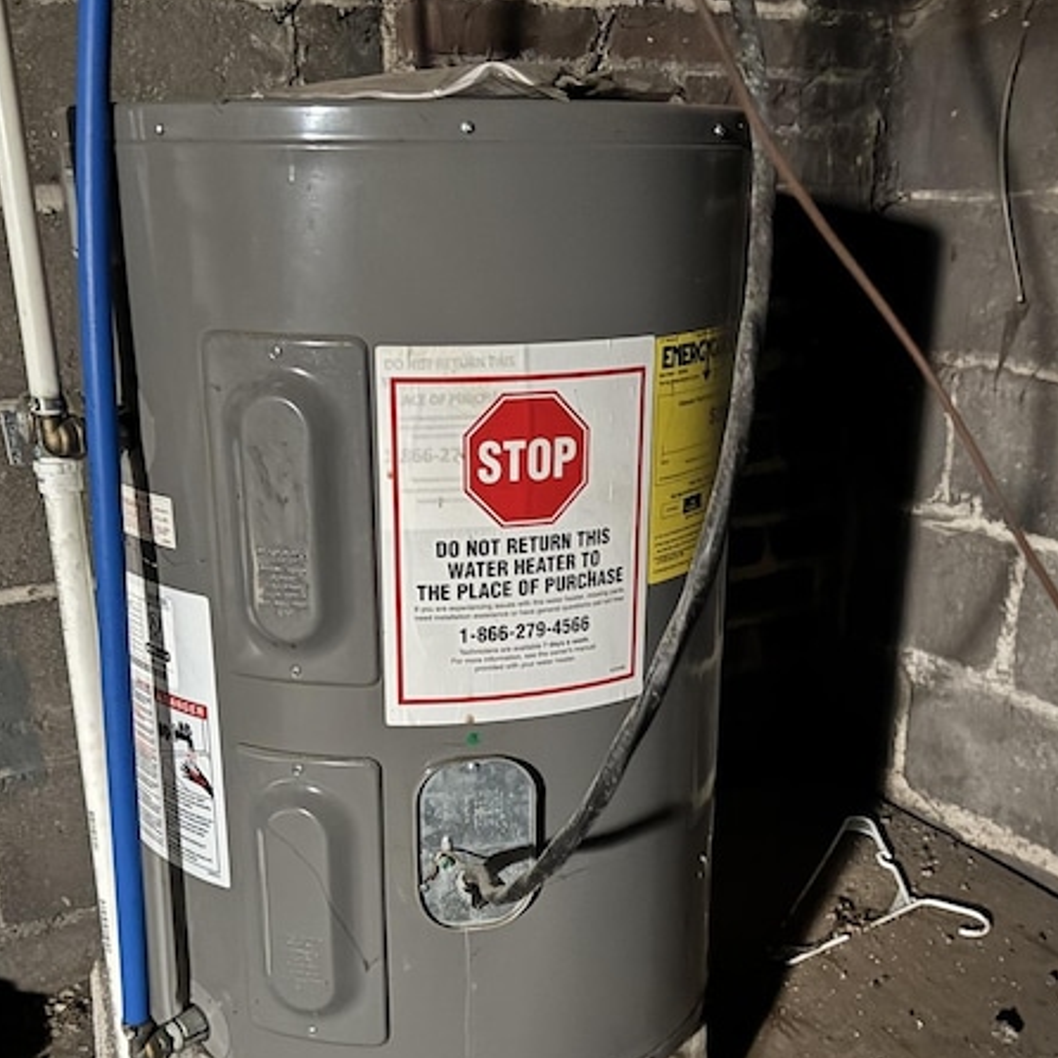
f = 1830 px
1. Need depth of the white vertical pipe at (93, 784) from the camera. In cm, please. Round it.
152 cm
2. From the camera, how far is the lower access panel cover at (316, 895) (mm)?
1355 mm
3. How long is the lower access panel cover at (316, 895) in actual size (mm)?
211 mm
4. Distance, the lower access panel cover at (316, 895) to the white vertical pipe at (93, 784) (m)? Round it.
0.27 m
